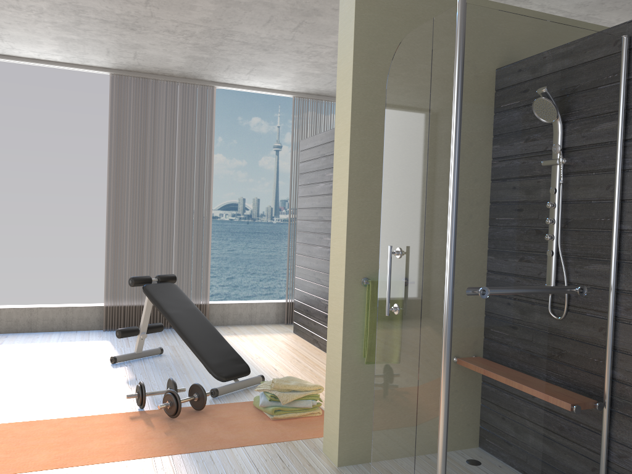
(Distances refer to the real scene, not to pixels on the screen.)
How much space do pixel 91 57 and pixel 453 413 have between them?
16.0 feet

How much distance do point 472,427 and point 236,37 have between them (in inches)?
145

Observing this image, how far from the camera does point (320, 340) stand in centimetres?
538

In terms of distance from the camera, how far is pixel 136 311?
597 centimetres

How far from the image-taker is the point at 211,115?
20.3 ft

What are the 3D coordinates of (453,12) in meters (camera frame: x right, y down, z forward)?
(0.50, -0.82, 2.01)

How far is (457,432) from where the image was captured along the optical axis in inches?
80.2

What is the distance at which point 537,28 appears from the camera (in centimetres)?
210

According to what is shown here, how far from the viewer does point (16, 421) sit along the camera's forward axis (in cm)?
325

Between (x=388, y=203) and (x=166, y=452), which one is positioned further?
(x=166, y=452)

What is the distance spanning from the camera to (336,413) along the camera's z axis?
2.83 m

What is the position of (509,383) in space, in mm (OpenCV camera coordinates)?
(748, 567, 2117)

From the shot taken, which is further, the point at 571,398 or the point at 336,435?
the point at 336,435

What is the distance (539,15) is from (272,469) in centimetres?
291

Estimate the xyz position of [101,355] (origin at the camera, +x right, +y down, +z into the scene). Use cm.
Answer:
(-190, 105, 485)

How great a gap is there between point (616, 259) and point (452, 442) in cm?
104

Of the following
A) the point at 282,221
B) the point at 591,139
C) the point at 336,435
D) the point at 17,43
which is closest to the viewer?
the point at 591,139

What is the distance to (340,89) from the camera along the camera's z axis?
2.87 m

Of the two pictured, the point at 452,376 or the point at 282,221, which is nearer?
the point at 452,376

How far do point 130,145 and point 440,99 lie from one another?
4.52 meters

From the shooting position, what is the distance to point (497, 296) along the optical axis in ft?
6.82

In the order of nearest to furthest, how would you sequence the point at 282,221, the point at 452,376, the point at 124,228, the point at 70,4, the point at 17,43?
the point at 452,376 < the point at 70,4 < the point at 17,43 < the point at 124,228 < the point at 282,221

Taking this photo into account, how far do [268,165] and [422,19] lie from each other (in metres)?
33.5
